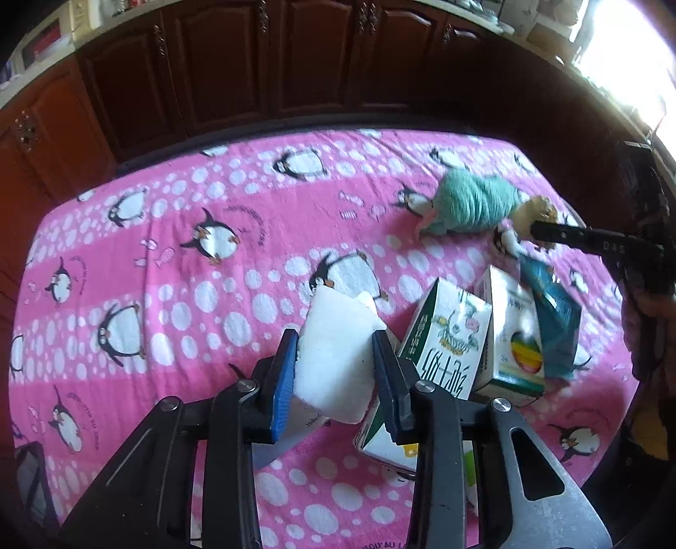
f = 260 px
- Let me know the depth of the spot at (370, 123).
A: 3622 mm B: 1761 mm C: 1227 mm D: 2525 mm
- C: 1227 mm
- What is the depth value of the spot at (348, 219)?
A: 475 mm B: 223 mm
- B: 223 mm
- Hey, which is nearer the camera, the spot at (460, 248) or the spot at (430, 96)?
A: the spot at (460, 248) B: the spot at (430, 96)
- A: the spot at (460, 248)
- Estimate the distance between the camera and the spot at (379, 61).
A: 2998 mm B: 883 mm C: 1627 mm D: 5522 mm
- B: 883 mm
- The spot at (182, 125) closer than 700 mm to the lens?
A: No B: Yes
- A: No
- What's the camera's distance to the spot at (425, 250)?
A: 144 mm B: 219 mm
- B: 219 mm
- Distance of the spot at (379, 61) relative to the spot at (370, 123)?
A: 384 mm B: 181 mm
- A: 384 mm
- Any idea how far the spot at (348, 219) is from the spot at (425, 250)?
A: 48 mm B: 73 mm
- B: 73 mm
